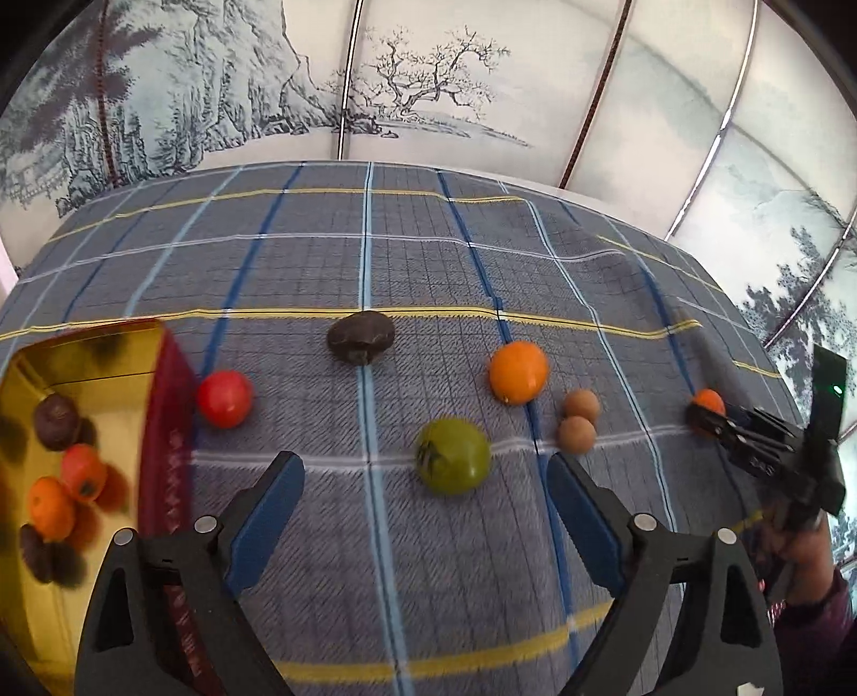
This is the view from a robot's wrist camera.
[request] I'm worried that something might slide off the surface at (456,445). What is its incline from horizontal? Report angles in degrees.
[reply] 6 degrees
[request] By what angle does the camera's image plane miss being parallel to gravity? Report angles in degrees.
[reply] 48 degrees
